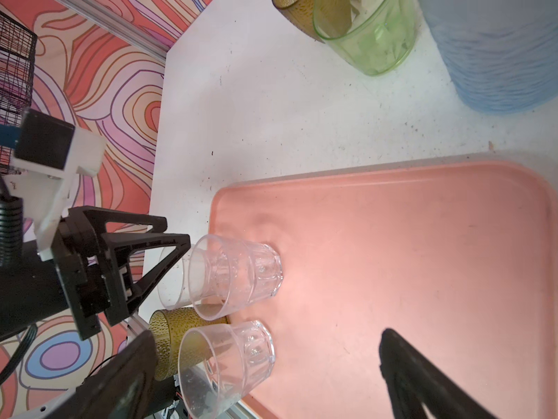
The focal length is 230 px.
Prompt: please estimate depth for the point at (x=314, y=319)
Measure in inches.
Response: 10.2 in

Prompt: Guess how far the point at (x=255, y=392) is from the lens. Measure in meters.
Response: 0.303 m

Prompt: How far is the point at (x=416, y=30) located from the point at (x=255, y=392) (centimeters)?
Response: 41.8 cm

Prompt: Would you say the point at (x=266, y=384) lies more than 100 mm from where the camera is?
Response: yes

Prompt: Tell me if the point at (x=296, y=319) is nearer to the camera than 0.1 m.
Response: no

